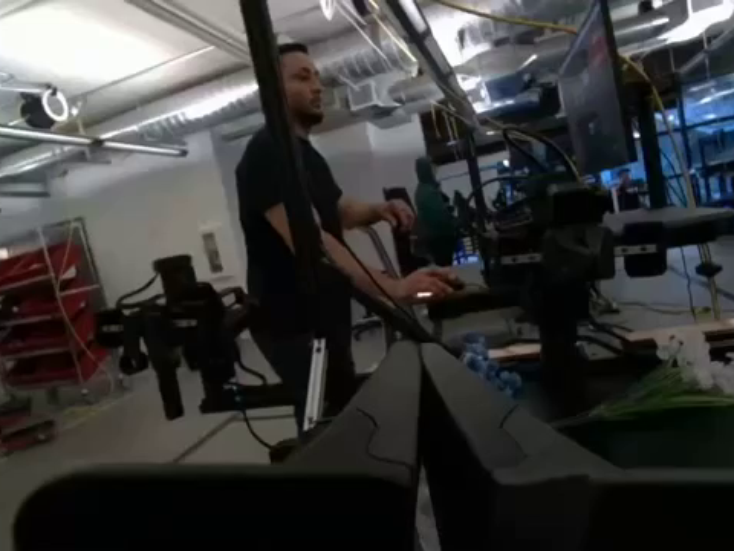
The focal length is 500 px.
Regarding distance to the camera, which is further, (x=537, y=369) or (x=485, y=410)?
(x=537, y=369)

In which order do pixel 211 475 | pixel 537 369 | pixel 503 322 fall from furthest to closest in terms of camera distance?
1. pixel 503 322
2. pixel 537 369
3. pixel 211 475

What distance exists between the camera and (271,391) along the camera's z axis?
0.90 metres

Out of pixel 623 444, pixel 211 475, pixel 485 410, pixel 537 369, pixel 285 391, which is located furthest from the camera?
pixel 285 391

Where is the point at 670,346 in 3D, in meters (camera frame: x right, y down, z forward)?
(0.393, 0.092, 0.639)

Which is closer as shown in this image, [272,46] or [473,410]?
[473,410]

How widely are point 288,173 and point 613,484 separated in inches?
31.24

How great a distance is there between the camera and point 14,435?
373.6cm

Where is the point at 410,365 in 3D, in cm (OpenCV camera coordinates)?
(0.8, 1.6, 9.2)

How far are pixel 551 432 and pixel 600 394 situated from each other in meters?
0.63

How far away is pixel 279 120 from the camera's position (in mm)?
786

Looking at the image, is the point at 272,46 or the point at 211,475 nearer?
the point at 211,475

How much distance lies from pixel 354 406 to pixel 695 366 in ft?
2.00

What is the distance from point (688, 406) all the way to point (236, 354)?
70.5 centimetres

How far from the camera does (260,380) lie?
93.1 centimetres

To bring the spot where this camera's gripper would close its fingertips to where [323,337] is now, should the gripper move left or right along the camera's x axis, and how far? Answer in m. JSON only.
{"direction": "left", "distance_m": 0.083}

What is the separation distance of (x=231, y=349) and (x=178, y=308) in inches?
4.73

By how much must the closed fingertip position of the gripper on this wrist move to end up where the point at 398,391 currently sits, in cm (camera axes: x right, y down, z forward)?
(-0.7, 0.0, -2.9)

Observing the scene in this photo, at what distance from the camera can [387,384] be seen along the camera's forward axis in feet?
0.27

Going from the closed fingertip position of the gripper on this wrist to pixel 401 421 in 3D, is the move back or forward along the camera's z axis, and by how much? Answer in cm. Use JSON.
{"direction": "back", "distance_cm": 3.9}

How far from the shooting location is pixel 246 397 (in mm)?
910

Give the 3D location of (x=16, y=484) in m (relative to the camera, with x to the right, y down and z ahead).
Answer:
(-2.119, 1.260, 3.008)

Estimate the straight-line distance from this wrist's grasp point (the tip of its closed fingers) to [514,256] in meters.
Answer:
0.51

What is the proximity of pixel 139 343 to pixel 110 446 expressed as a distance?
9.794 ft

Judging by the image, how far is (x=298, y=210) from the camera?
0.80 metres

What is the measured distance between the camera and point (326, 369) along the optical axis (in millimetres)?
809

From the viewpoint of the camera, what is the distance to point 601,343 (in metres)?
0.73
